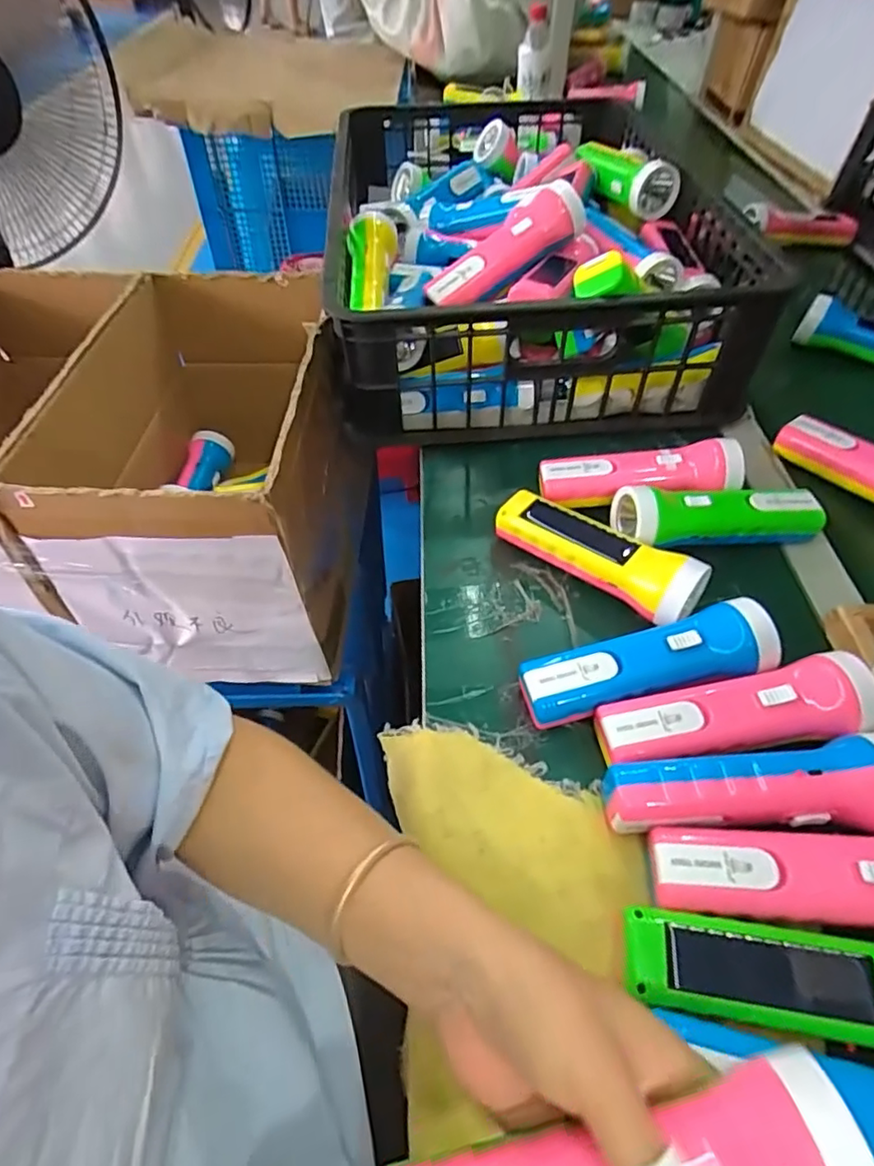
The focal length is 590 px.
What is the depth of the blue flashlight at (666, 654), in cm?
39.4
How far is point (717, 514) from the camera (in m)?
0.45
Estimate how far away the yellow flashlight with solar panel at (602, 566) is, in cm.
45.1
